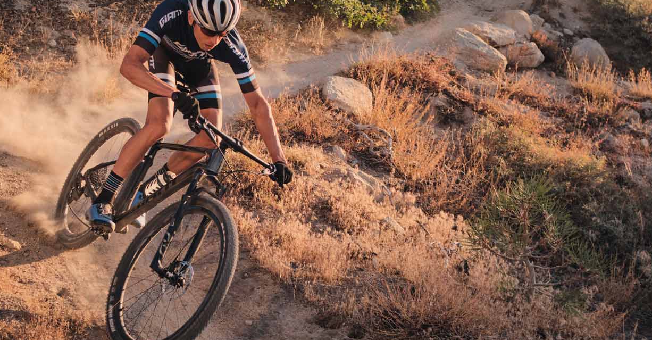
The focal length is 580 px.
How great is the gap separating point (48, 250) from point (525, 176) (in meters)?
7.50

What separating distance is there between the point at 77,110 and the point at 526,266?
674 cm

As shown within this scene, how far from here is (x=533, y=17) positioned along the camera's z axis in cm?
1720

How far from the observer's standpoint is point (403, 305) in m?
5.33

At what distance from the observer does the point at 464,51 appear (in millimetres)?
14100

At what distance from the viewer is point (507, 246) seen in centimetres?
766

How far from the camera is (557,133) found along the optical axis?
40.3 feet

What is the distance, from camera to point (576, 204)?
9862 mm

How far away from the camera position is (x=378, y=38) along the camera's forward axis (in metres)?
14.4

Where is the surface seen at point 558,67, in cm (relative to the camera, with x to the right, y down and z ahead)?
(597, -268, 1567)

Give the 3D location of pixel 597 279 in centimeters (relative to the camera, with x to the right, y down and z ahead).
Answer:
(353, 142, 808)

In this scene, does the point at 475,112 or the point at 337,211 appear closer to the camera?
the point at 337,211

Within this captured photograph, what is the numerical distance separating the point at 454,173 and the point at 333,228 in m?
3.34

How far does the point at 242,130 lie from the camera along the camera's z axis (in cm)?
874

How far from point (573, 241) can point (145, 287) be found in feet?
21.2

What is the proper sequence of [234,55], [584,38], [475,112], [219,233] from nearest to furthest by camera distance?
[219,233], [234,55], [475,112], [584,38]

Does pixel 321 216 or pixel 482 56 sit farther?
pixel 482 56

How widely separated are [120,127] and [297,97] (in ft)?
17.3

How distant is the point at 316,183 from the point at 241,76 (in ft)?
10.8

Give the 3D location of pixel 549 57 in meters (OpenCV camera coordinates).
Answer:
(5.86, -3.00, 15.99)

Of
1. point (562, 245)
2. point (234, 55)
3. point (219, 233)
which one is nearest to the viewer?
point (219, 233)

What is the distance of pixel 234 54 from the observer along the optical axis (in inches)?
188
